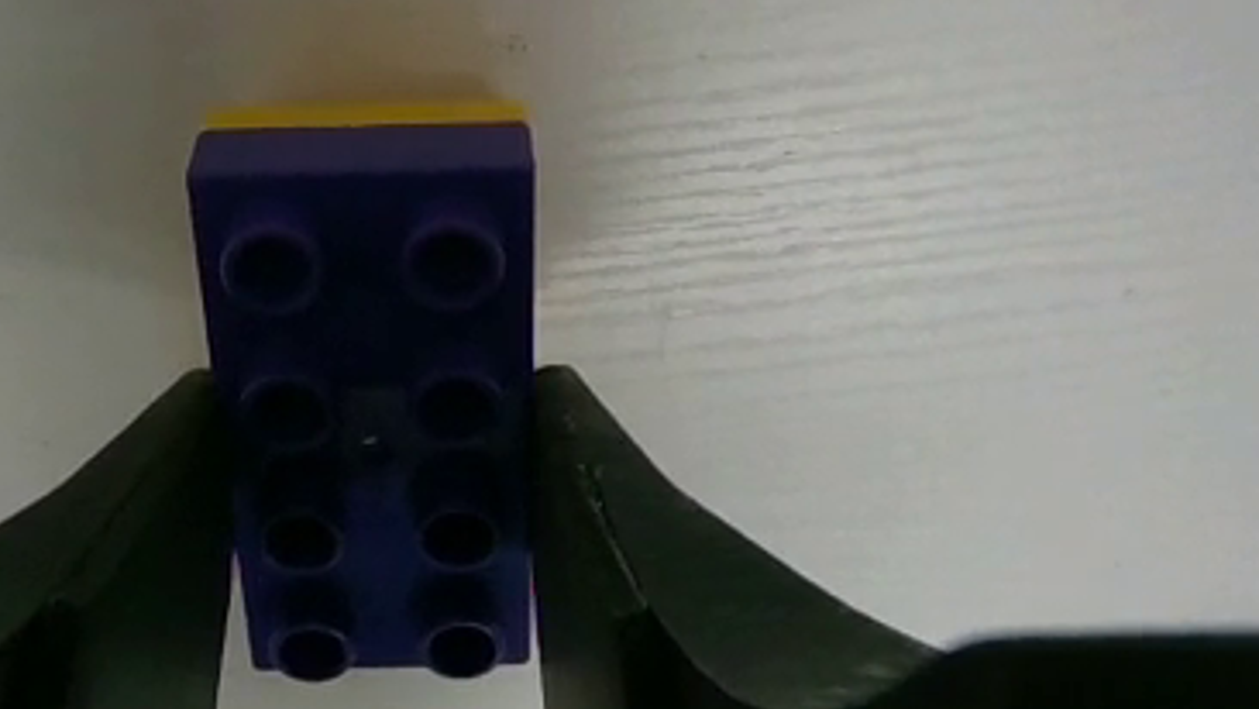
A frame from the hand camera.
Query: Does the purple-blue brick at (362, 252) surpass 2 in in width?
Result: no
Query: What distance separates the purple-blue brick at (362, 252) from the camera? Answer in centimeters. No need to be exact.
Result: 13
